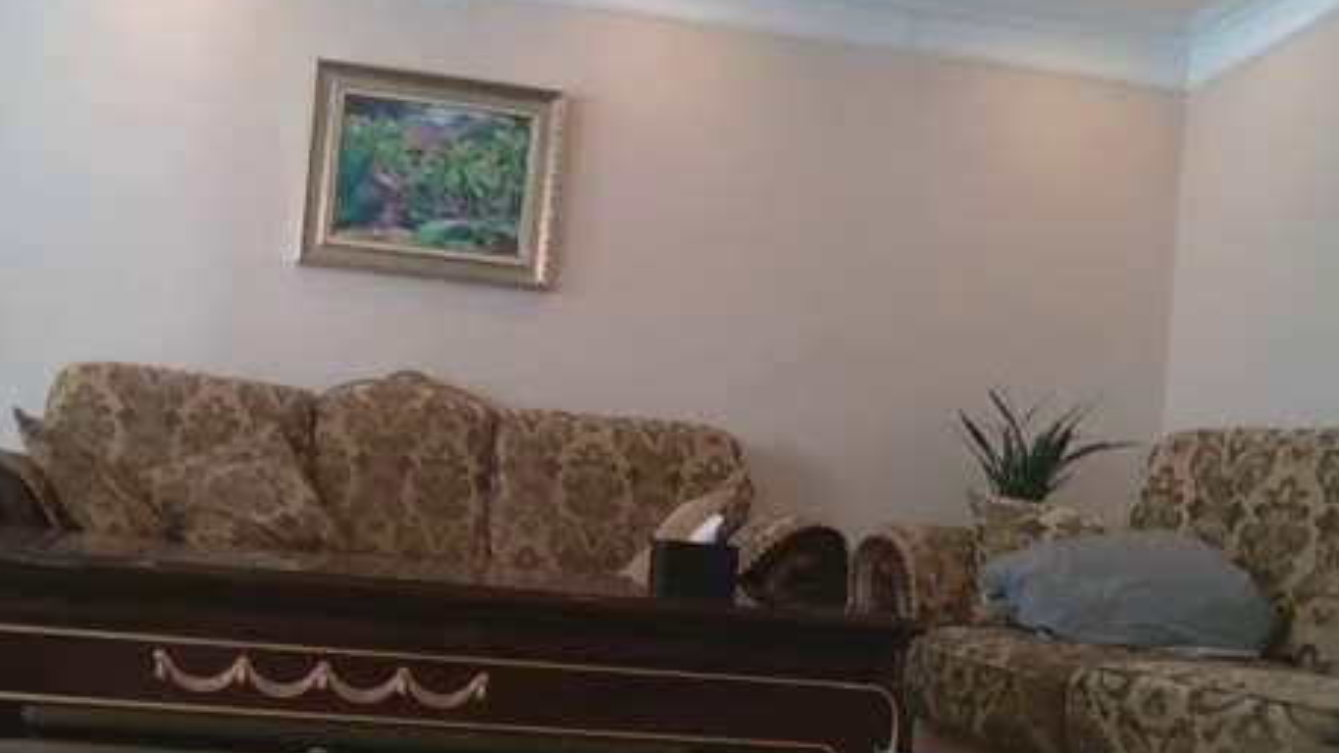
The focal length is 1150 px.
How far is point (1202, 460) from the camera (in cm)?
252.7
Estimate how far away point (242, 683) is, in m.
1.53
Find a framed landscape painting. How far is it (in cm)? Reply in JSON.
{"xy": [434, 177], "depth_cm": 357.1}
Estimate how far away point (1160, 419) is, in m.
3.80
